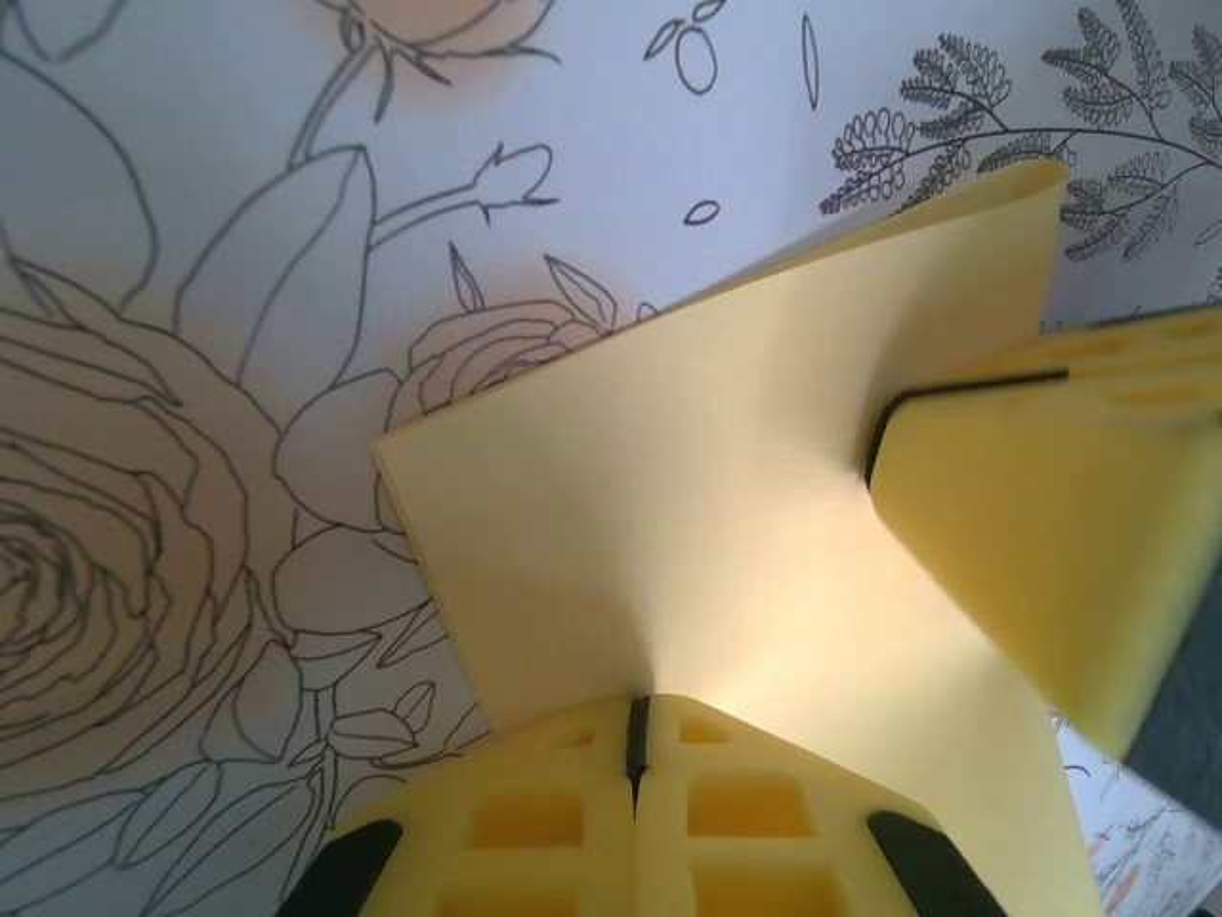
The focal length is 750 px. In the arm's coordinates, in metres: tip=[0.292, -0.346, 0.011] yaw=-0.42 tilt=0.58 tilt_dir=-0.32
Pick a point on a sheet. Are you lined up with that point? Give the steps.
Sheet: pixel (705, 535)
Spot straight below the gripper: (631, 732)
Error right in the image ~ 0.011 m
Error up in the image ~ 0.025 m
Image right, in the arm's axes = (cos(yaw), sin(yaw)) = (cos(-0.42), sin(-0.42)) = (0.913, -0.408)
Image up, in the arm's axes = (-sin(yaw), cos(yaw)) = (0.408, 0.913)
Move = error right * image right + error up * image up = 0.011 * (0.913, -0.408) + 0.025 * (0.408, 0.913) = (0.020, 0.018) m
Goal = tip + move = (0.292, -0.346) + (0.020, 0.018) = (0.312, -0.328) m
Length of the move = sqrt(0.020**2 + 0.018**2) = 0.027 m
Lined up (within 0.02 m)? 0.027 >= 0.02, so no
